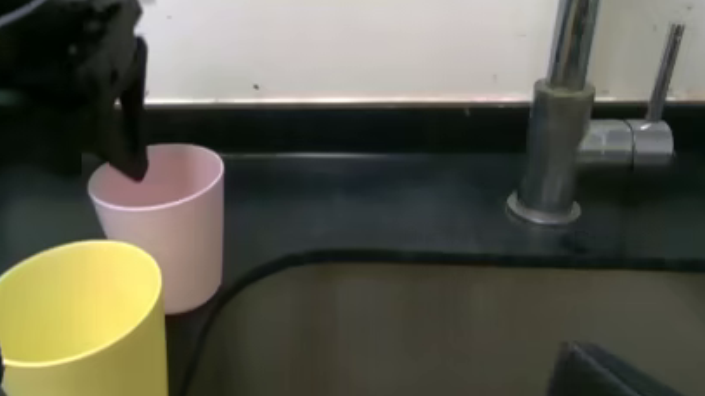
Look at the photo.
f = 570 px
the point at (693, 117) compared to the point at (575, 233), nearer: point at (575, 233)
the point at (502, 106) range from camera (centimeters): 48.0
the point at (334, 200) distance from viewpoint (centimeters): 43.5
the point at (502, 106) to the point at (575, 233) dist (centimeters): 12.7
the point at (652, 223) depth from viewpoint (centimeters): 41.2
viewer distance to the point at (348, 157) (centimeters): 49.5
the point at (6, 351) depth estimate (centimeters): 21.6
